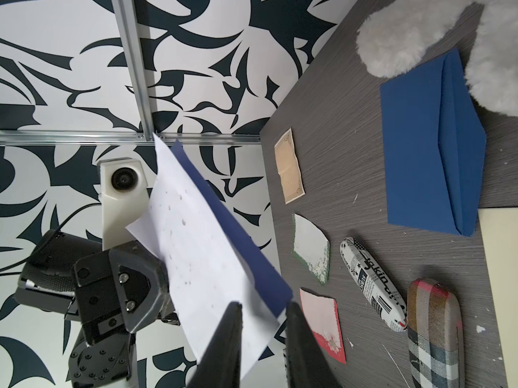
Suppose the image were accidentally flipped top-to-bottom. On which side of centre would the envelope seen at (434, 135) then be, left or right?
right

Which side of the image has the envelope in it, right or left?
right

